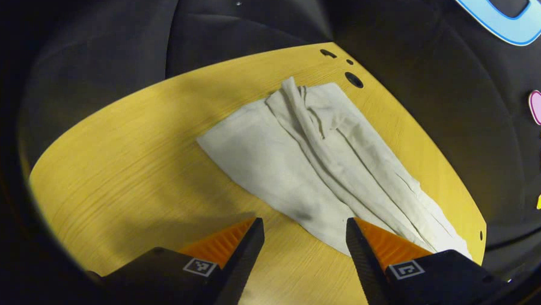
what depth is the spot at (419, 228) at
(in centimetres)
20.7 centimeters
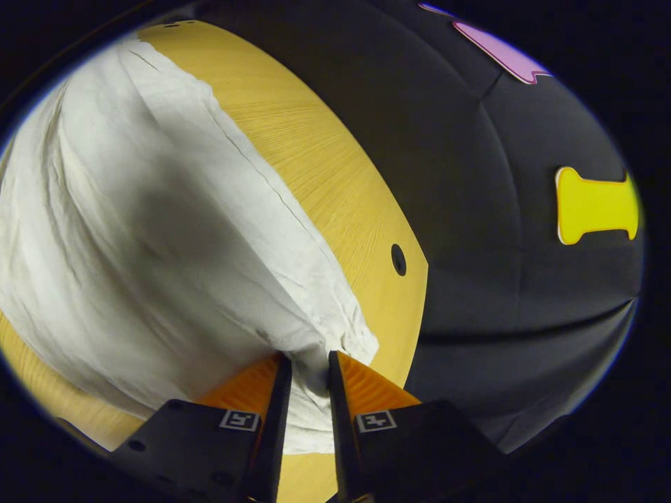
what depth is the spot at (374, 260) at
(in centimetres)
30.2 centimeters
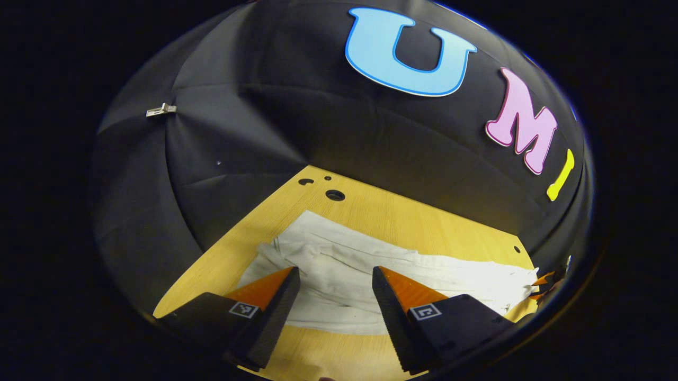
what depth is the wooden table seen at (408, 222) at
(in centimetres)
43.2 centimeters
